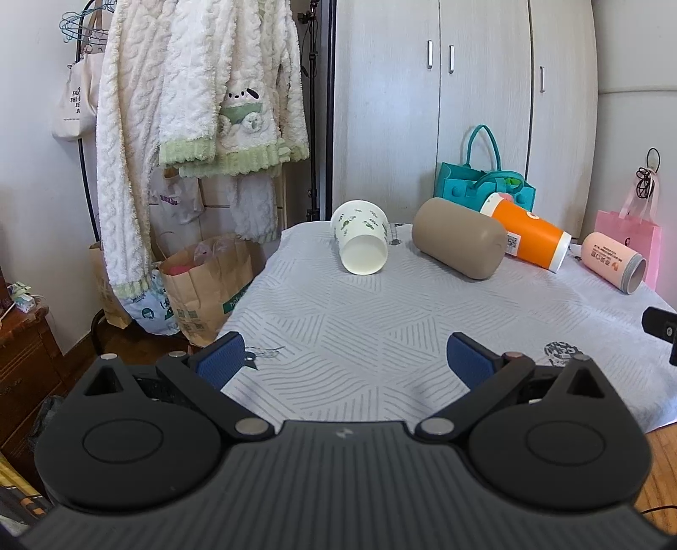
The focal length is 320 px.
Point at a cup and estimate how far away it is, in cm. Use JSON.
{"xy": [358, 222], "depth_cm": 35.7}
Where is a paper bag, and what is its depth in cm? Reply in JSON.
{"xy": [118, 317], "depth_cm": 102.6}
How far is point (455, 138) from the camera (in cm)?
93.4
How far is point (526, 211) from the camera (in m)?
0.396
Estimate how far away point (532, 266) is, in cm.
39.3
